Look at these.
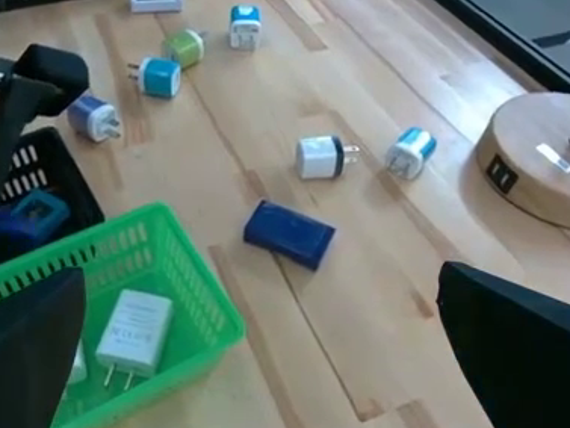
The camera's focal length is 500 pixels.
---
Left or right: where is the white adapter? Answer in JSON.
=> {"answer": "left"}
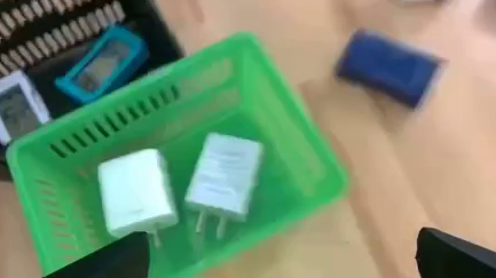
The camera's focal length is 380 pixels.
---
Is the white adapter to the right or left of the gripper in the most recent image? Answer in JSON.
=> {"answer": "left"}
